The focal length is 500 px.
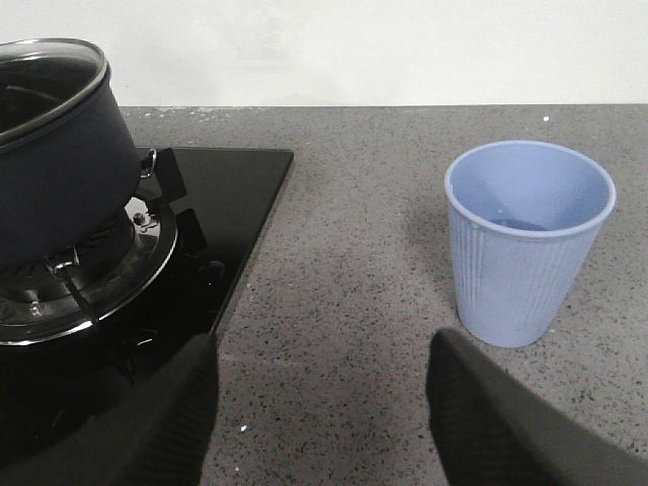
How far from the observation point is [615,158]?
1.463 feet

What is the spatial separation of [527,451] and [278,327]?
0.28 meters

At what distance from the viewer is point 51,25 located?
0.55 m

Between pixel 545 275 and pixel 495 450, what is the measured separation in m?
0.19

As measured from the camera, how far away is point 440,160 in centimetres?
47.2

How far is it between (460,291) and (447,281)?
57 millimetres

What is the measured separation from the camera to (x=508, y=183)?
0.962ft

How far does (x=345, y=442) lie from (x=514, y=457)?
218 mm

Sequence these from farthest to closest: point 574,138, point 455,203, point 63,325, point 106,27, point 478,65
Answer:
1. point 106,27
2. point 478,65
3. point 574,138
4. point 63,325
5. point 455,203

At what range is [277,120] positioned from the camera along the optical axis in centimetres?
55.9

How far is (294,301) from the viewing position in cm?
36.1

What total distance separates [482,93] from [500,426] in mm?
497

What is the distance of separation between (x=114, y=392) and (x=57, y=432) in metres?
0.04

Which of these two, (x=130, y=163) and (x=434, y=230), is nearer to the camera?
(x=130, y=163)

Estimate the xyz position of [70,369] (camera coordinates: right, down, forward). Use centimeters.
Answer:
(-16.5, 9.1, 33.2)

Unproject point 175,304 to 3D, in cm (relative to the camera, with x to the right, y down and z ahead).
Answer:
(-10.6, 5.3, 36.5)

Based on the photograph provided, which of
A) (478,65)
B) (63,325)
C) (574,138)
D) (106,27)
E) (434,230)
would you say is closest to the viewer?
(63,325)

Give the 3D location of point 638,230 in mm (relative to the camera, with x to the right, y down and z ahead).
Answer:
(239, -1, 379)

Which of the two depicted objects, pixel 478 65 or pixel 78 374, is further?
pixel 478 65

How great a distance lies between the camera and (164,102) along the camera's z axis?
1.983ft

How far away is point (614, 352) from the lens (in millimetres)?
303

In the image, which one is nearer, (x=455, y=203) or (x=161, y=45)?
(x=455, y=203)

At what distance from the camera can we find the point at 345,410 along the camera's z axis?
29.3cm
